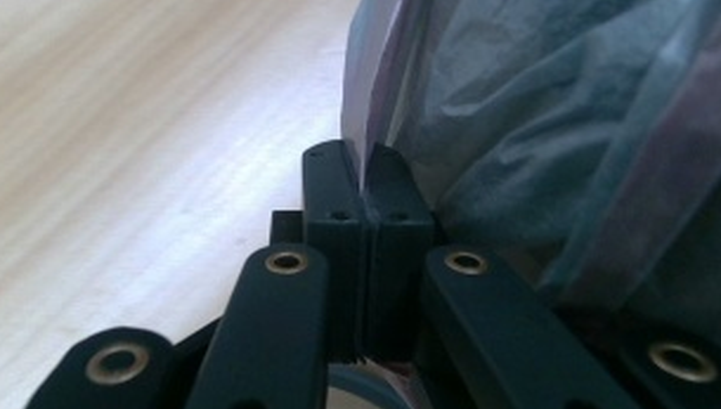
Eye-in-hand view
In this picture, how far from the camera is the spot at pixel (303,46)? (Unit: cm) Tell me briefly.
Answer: From the lens, the spot at pixel (303,46) is about 33.9 cm away.
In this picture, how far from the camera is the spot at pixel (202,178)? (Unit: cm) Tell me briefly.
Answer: From the lens, the spot at pixel (202,178) is about 30.1 cm away.
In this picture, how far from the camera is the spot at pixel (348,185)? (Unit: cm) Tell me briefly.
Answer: From the lens, the spot at pixel (348,185) is about 10.2 cm away.
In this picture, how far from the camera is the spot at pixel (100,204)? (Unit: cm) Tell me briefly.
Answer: From the lens, the spot at pixel (100,204) is about 28.3 cm away.
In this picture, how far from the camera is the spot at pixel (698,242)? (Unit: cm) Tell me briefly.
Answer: From the lens, the spot at pixel (698,242) is about 7.6 cm away.
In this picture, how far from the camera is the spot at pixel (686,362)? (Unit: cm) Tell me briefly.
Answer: From the lens, the spot at pixel (686,362) is about 6.5 cm away.
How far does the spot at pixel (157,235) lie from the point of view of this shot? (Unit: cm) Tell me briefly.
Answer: The spot at pixel (157,235) lies at roughly 28.7 cm from the camera.
